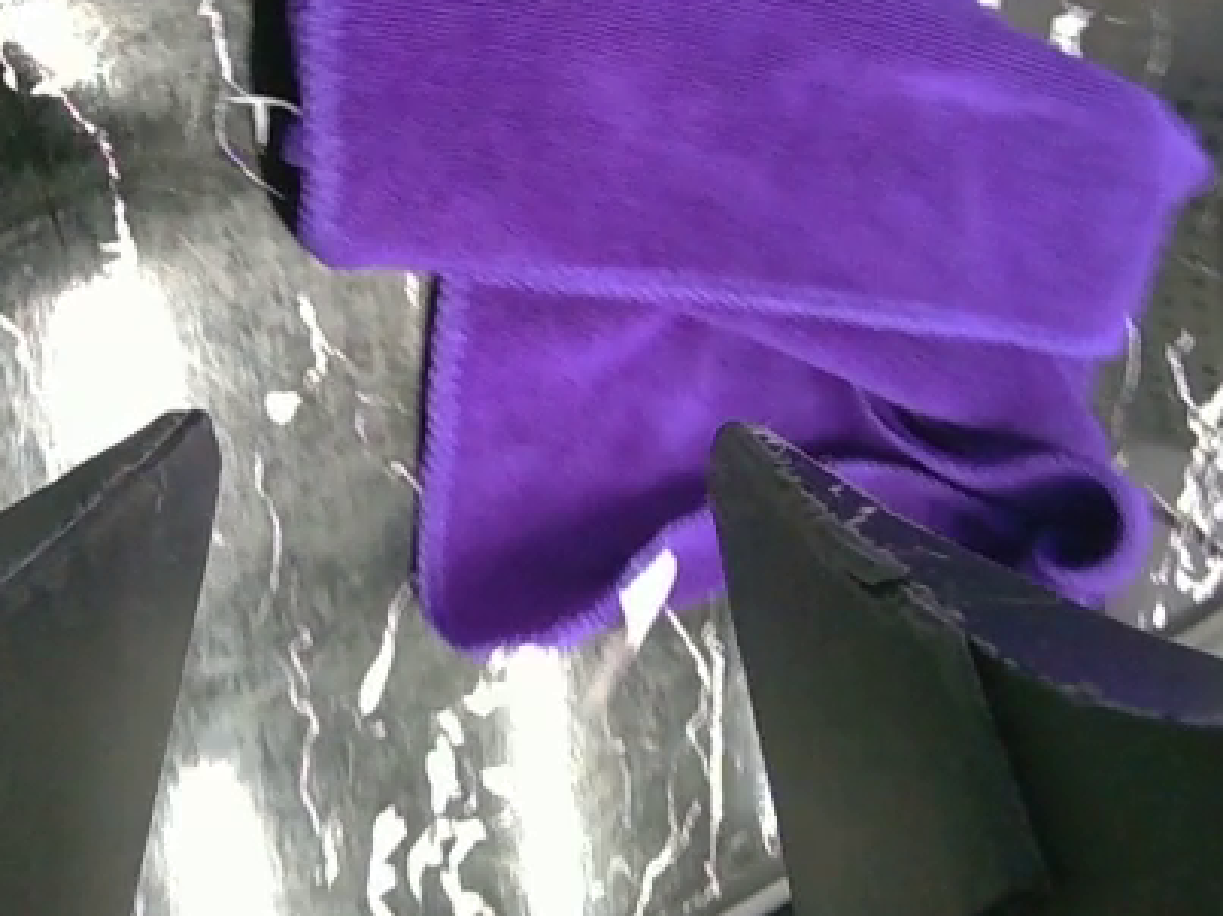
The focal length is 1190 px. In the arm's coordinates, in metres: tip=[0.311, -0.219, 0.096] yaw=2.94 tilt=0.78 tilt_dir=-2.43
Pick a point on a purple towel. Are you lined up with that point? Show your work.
Purple towel: at (711, 156)
Where the gripper would land if lowered vertically: (217, 290)
Error right in the picture ≈ 0.099 m
Error up in the picture ≈ 0.022 m
Picture right, in the arm's axes = (cos(yaw), sin(yaw)) = (cos(2.94), sin(2.94)) = (-0.980, 0.200)
Picture up, in the arm's axes = (-sin(yaw), cos(yaw)) = (-0.200, -0.980)
Move = error right × picture right + error up × picture up = 0.099 × (-0.980, 0.200) + 0.022 × (-0.200, -0.980) = (-0.101, -0.002) m
Goal = tip + move = (0.311, -0.219) + (-0.101, -0.002) = (0.210, -0.221) m
Distance to move = √((-0.101)² + (-0.002)²) = 0.101 m
Lined up (within 0.02 m)? 0.101 ≥ 0.02, so no
